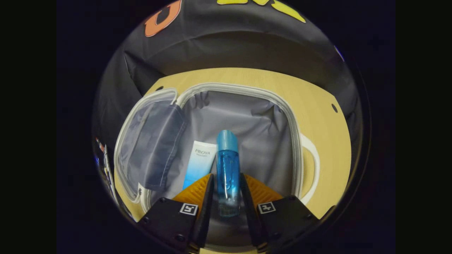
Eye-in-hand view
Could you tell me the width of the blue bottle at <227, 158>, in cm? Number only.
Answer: 2.9
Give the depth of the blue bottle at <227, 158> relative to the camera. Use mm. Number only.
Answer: 142
